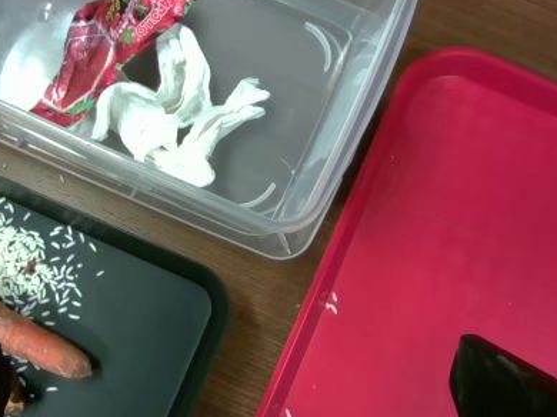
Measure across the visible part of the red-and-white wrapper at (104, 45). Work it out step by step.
Actual span ≈ 4.0 cm
Edge pixels: (75, 16), (123, 64)
Apparent span = √((123 − 75)² + (64 − 16)²) = 68 px
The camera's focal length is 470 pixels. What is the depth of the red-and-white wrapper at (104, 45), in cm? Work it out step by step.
Distance from the camera = focal length × actual span / apparent span = 470 × 4.0 / 68 = 27.6 cm
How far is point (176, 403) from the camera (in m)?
0.274
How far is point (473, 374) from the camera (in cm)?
8.7
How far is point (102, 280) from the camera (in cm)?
28.8
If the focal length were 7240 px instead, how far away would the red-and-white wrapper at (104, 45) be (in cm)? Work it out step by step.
Distance from the camera = focal length × actual span / apparent span = 7240 × 4.0 / 68 = 425.9 cm
